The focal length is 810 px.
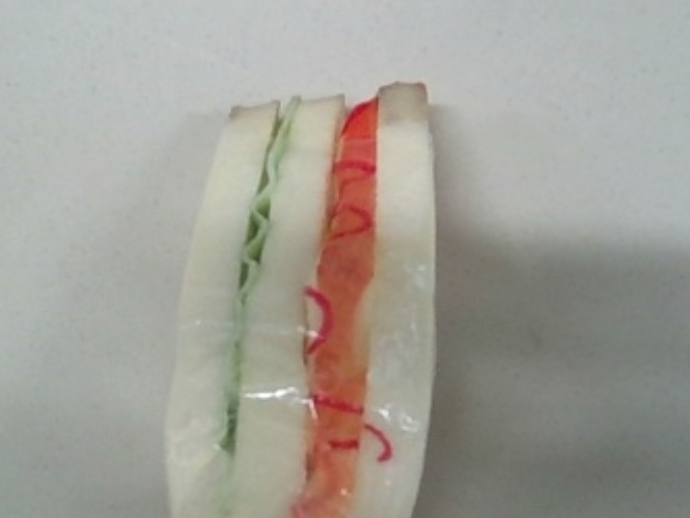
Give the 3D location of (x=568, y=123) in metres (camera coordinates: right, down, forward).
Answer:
(0.056, -0.033, 0.205)

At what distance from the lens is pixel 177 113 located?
212 millimetres

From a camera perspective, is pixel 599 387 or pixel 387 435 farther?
pixel 599 387

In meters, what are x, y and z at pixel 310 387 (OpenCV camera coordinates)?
(-0.006, 0.023, 0.144)

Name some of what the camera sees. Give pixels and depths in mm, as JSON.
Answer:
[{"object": "wrapped wedge", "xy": [304, 394], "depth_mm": 143}]

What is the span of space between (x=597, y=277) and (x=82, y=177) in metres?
0.138

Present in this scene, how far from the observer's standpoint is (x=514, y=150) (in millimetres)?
207

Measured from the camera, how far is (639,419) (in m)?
0.217

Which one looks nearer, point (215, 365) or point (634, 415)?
point (215, 365)

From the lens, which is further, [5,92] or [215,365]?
[5,92]

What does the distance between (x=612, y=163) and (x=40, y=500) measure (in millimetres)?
188

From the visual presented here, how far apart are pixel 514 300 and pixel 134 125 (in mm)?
109

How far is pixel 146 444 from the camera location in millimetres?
229

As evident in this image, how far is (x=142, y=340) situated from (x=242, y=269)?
0.239 feet

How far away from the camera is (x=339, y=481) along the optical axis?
0.134m

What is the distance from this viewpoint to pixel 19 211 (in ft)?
0.719

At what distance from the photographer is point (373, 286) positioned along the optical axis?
157mm

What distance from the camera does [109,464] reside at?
23.2 cm
